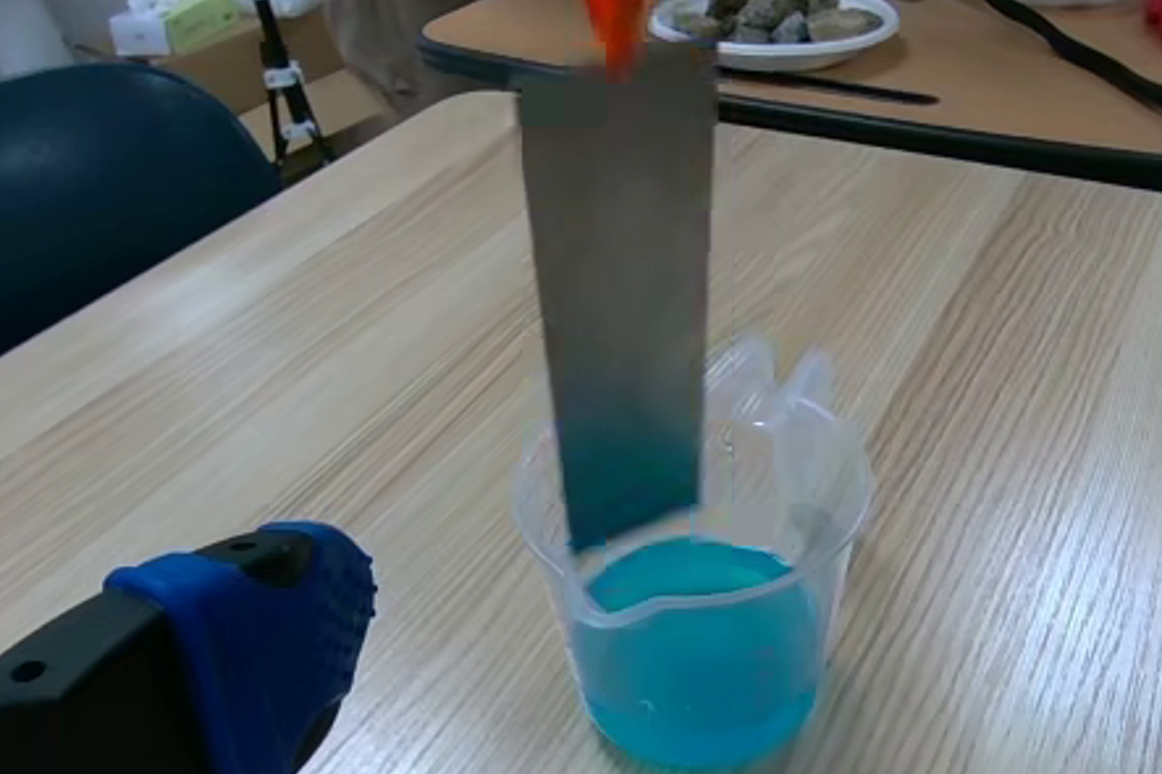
Judging by the image, how wide do you think the strip is (centimetres)? Leave out the unit.
3.7

Camera-to-strip range (centimetres)? Leave out the unit.
22.5

